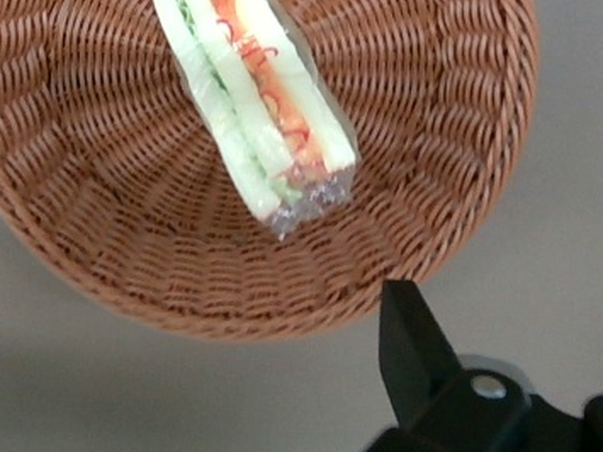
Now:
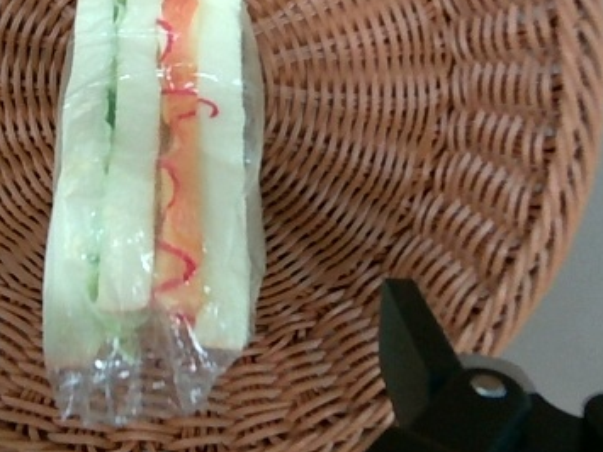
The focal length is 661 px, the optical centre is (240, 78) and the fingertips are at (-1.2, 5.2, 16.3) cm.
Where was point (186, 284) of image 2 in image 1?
[308, 143]
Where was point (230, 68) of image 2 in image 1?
[271, 25]
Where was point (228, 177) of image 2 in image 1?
[300, 79]
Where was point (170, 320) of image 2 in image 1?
[309, 162]
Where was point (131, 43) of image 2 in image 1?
[209, 41]
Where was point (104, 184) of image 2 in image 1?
[238, 118]
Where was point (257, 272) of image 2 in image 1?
[345, 125]
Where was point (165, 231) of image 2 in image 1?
[283, 125]
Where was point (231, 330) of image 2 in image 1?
[344, 154]
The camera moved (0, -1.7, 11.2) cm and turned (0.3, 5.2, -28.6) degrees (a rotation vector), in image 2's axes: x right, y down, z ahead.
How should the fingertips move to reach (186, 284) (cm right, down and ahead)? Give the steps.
Match in image 1: (308, 143)
Lens distortion: small
With the camera's turn undone = (308, 143) rotated by (-0.3, -5.2, 28.6) degrees = (210, 156)
Disparity in y = 156 - 284 = -128 px
Pixels from centre = 156 - 78 = 78 px
Depth = (focal length · move down - pixels from centre · move ahead) / disparity = (661 · (-1.7) - 78 · 11.2) / (-128) = (-1123.7 - 873.6) / (-128) = -1997.3 / (-128) = 15.6 cm
Right of the camera = (x - centre x) · depth / focal length = (186 - 240) · 15.6 / 661 = -1.3 cm
Down from the camera = (y - centre y) · depth / focal length = (284 - 78) · 15.6 / 661 = 4.9 cm
From the fingertips = (right, down, depth) - fingertips = (-1.3, 4.9, 15.6) - (-1.2, 5.2, 16.3) = (-0.1, -0.3, -0.7) cm
Is that point where the fingertips would close? yes
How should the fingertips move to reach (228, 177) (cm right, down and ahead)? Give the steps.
Match in image 1: (300, 79)
Lens distortion: small
With the camera's turn undone = (300, 79) rotated by (-0.3, -5.2, 28.6) degrees = (234, 96)
Disparity in y = 96 - 177 = -81 px
Pixels from centre = 96 - 78 = 18 px
Depth = (focal length · move down - pixels from centre · move ahead) / disparity = (661 · (-1.7) - 18 · 11.2) / (-81) = (-1123.7 - 201.6) / (-81) = -1325.3 / (-81) = 16.4 cm
Right of the camera = (x - centre x) · depth / focal length = (228 - 240) · 16.4 / 661 = -0.3 cm
Down from the camera = (y - centre y) · depth / focal length = (177 - 78) · 16.4 / 661 = 2.5 cm
From the fingertips = (right, down, depth) - fingertips = (-0.3, 2.5, 16.4) - (-1.2, 5.2, 16.3) = (0.9, -2.7, 0.1) cm
Is that point where the fingertips would close? no
